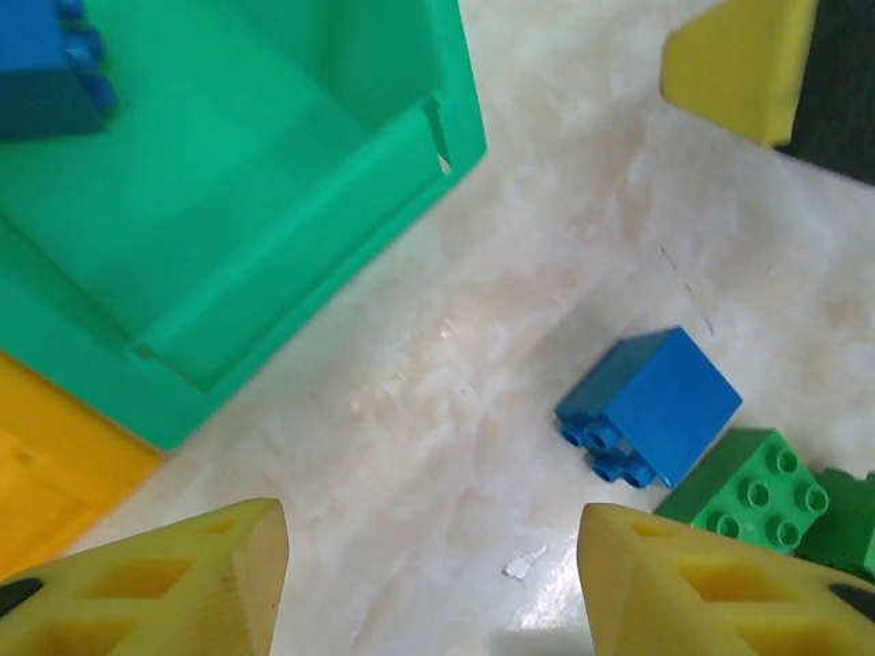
<question>If this photo were printed on thin paper and viewed from the front, which side would the green container near (283,135) be on, right or left?</question>
<answer>left</answer>
<question>In a left-to-right scan of the image, is the blue lego near (651,406) met after or before the midpoint?</question>
<answer>after</answer>
